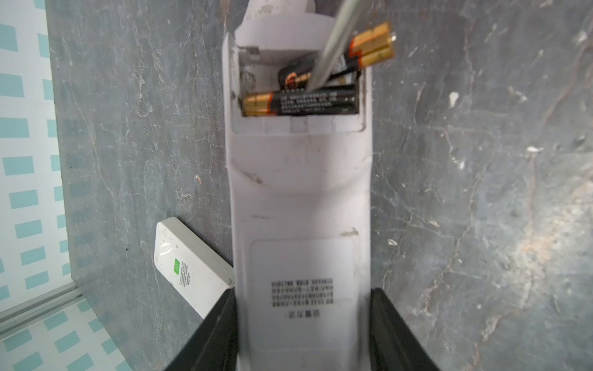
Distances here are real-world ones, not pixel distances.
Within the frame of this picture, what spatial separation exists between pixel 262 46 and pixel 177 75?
0.466 ft

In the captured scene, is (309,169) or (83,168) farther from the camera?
(83,168)

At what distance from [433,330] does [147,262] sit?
0.30 meters

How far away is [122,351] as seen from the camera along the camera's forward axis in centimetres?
39.4

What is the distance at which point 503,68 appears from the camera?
0.08 metres

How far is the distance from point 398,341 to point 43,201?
0.61 m

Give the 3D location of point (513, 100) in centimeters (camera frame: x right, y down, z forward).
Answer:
(8.6, -3.1, 8.2)

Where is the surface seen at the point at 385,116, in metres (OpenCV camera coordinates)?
(0.045, -0.033, 0.108)

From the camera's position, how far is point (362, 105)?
0.258ft

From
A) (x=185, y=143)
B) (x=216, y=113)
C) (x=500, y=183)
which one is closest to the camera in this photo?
(x=500, y=183)

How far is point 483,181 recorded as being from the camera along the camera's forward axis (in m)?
0.09

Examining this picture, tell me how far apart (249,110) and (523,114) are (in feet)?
0.35

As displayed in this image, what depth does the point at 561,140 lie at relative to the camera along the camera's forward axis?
7.8cm

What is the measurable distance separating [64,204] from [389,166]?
1.811ft

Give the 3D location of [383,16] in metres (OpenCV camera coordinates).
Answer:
(0.041, -0.075, 0.100)

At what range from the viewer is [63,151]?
359 mm

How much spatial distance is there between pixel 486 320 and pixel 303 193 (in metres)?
0.11

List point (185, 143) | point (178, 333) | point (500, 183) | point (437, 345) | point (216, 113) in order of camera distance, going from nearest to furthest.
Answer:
1. point (500, 183)
2. point (437, 345)
3. point (216, 113)
4. point (185, 143)
5. point (178, 333)

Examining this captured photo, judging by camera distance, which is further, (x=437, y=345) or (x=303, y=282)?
(x=437, y=345)

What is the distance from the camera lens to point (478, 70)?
86 millimetres

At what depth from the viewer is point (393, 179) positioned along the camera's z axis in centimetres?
11.1

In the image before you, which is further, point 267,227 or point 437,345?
point 437,345

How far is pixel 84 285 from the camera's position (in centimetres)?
43.6
